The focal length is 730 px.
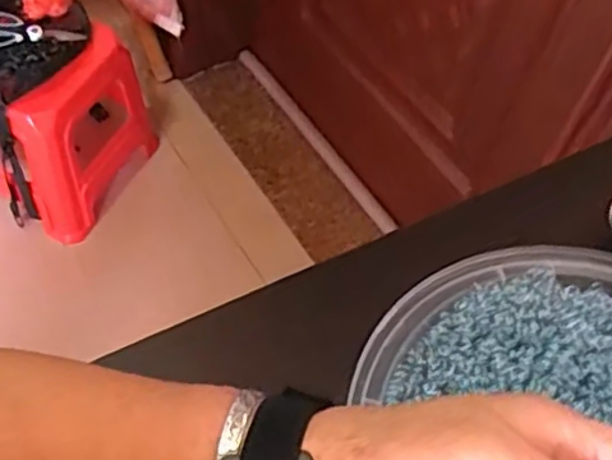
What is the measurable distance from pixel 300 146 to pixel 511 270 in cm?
110.6

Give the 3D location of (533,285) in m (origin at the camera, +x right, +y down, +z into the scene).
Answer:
(0.119, 0.031, 0.406)

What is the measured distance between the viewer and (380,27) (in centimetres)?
124.2

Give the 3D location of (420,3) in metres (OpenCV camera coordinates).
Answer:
(0.157, -0.317, 1.089)

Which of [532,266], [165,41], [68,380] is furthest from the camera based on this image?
[165,41]

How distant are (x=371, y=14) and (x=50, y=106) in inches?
21.42

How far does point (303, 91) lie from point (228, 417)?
4.669ft

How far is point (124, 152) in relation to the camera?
137.2cm

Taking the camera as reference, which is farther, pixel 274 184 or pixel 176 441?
pixel 274 184

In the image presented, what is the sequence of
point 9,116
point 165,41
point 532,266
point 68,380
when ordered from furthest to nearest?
point 165,41
point 9,116
point 532,266
point 68,380

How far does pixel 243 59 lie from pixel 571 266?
4.225ft

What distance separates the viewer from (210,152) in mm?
1462

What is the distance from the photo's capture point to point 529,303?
398mm

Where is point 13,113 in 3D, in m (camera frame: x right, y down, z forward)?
(-0.467, -0.188, 1.134)

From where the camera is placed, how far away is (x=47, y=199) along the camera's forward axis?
4.159 feet

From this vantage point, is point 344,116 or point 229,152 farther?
point 344,116

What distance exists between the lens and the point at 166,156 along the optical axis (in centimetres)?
147.0

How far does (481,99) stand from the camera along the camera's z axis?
110.2cm

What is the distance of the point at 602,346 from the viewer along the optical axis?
0.379 meters

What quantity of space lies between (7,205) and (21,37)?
1.069 feet

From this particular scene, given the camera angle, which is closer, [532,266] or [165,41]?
[532,266]

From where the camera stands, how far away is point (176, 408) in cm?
28.2

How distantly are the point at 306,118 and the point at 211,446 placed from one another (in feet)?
4.804
